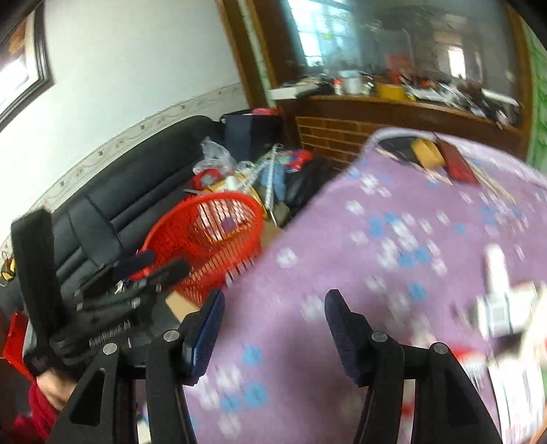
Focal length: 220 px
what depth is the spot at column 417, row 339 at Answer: 6 in.
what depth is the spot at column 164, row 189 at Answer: 41 in.
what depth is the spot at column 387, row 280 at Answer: 9 in.
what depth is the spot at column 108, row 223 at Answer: 34 in.
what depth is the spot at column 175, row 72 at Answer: 42 in.
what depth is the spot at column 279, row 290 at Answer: 10 in.
